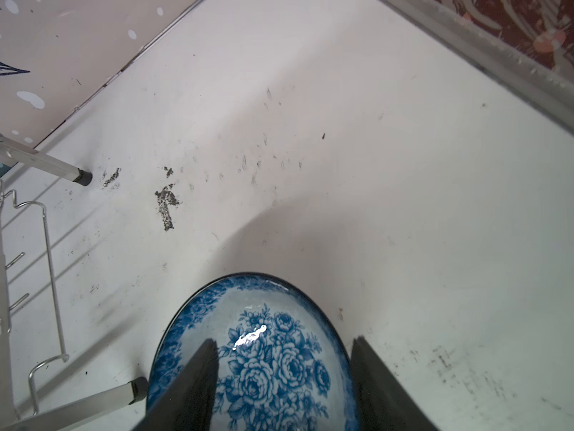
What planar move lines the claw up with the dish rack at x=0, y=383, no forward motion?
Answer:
Adjust 6.4 in left and 2.2 in down.
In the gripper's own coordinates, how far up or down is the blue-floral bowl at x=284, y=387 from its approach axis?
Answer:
Jog 3.0 in down.
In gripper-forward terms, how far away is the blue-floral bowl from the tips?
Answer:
Still 1.2 in.
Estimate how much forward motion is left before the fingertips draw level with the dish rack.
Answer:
0.9 in ahead.
